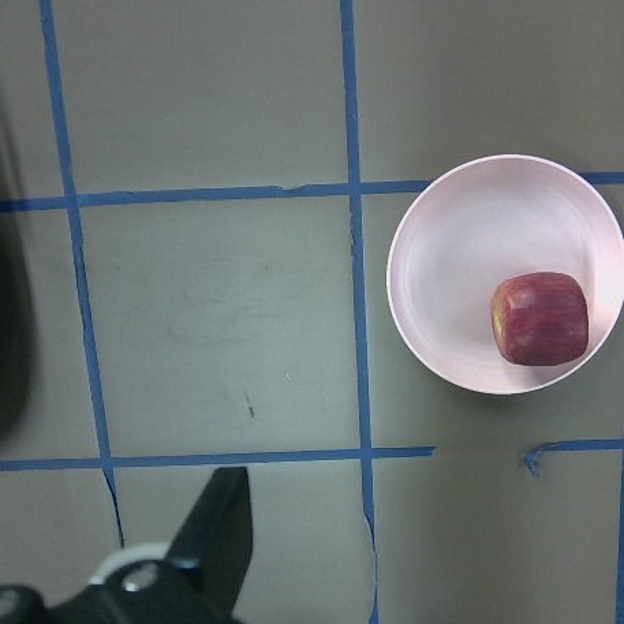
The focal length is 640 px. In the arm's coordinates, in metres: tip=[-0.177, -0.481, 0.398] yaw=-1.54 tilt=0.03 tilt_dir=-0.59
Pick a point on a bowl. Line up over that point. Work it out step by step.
Bowl: at (503, 217)
Going straight down, the gripper lands at: (411, 288)
Offset right in the picture ≈ 0.078 m
Offset up in the picture ≈ 0.057 m
Picture right, in the arm's axes = (cos(yaw), sin(yaw)) = (cos(-1.54), sin(-1.54)) = (0.031, -1.000)
Picture up, in the arm's axes = (-sin(yaw), cos(yaw)) = (1.000, 0.031)
Move = offset right × picture right + offset up × picture up = 0.078 × (0.031, -1.000) + 0.057 × (1.000, 0.031) = (0.059, -0.076) m
Goal = tip + move = (-0.177, -0.481) + (0.059, -0.076) = (-0.118, -0.557) m
Length of the move = √(0.059² + (-0.076)²) = 0.096 m
Lined up to begin with (within 0.02 m)? 0.096 ≥ 0.02, so no
